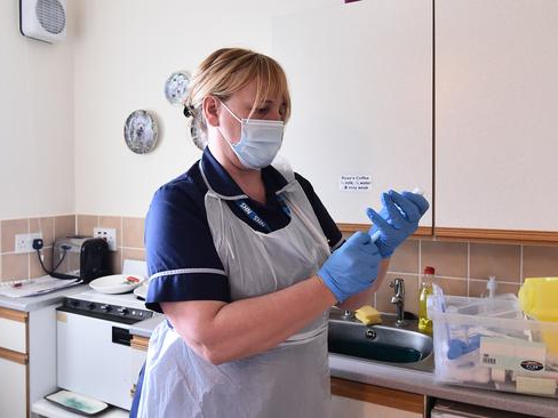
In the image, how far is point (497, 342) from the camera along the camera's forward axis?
3.56 feet

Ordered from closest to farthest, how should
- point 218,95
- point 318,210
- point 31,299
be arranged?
point 218,95
point 318,210
point 31,299

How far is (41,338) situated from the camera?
2.17 meters

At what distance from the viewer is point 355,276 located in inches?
34.8

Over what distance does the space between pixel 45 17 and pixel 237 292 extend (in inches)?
85.6

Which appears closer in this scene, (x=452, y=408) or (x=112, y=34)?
(x=452, y=408)

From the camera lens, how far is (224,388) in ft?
3.22

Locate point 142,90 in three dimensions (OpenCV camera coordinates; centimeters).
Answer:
(-71, -62, 249)

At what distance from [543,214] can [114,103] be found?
2.19m

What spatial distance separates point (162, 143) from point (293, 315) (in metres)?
1.75

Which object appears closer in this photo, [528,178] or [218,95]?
[218,95]

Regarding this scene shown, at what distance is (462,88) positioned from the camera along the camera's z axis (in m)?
1.33

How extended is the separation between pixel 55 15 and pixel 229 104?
1.95 m

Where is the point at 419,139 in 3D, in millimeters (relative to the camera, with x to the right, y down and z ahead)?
(432, -213, 1403)

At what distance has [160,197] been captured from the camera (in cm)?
95

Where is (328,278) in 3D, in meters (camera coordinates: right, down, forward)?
(0.10, 0.13, 0.90)

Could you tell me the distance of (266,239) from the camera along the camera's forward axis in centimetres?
101

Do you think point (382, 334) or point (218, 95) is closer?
point (218, 95)

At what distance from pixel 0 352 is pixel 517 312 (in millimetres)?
2178

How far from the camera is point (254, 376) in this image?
0.99 m

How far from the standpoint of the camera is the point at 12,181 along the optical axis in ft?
7.94

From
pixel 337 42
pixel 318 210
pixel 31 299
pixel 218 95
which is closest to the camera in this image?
pixel 218 95

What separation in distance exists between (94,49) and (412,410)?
2.45 m
